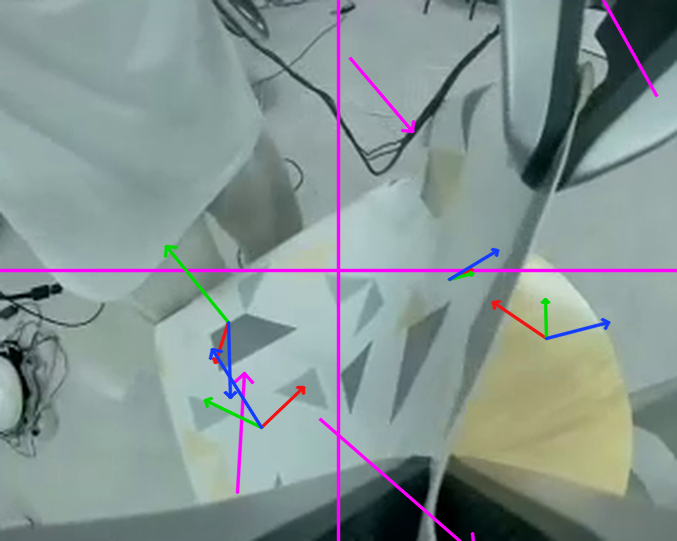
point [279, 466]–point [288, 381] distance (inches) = 4.2
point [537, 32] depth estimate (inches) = 3.0
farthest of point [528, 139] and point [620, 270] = point [620, 270]
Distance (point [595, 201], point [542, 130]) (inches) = 69.1
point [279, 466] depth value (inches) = 15.5
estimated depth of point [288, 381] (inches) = 17.3
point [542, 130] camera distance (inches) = 3.4
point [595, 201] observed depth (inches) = 52.6
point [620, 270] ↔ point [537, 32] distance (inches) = 65.3
